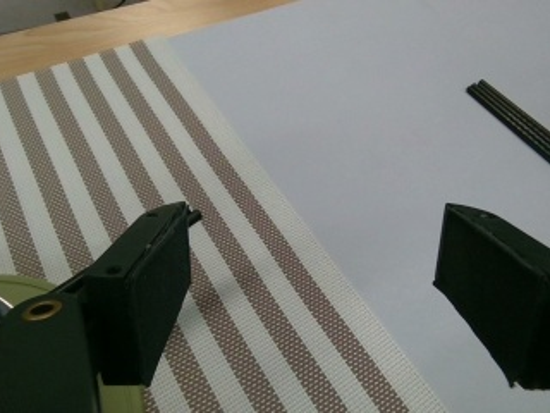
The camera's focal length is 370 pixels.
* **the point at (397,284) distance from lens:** 7.6 inches
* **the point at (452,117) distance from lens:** 10.2 inches
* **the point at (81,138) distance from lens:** 9.2 inches
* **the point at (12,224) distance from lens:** 7.9 inches
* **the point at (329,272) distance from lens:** 7.6 inches
